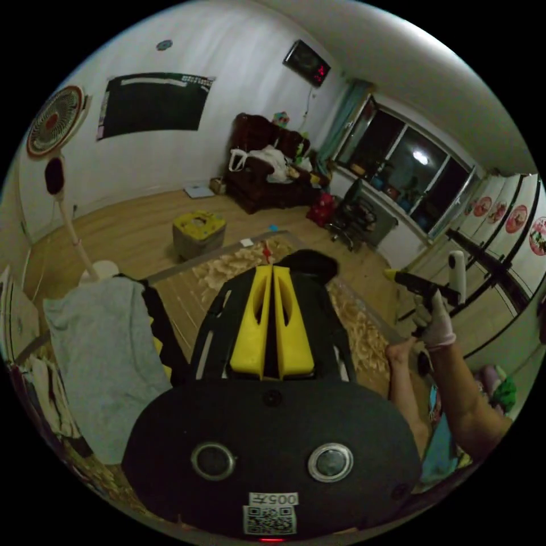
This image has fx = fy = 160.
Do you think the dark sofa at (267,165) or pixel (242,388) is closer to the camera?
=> pixel (242,388)
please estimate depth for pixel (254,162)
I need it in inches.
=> 69.7 inches
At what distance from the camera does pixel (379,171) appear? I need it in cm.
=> 259.6 centimeters
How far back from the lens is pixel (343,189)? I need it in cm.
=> 311.6 centimeters
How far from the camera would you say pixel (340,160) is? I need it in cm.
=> 281.5 centimeters
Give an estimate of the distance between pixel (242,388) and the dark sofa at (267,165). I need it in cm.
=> 222.5 centimeters
